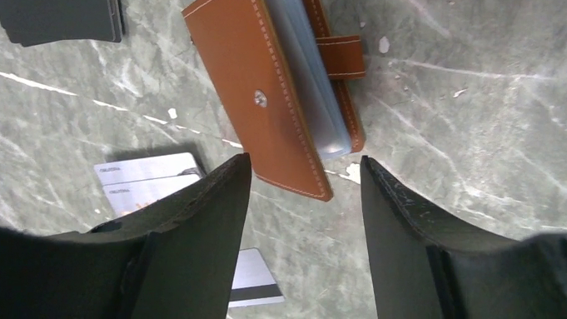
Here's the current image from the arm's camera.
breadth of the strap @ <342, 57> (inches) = 0.8
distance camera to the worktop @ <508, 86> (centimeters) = 18.1
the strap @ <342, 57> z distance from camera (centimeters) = 18.2
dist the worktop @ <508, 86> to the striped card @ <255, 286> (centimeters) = 23.1
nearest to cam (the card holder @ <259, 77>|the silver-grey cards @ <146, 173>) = card holder
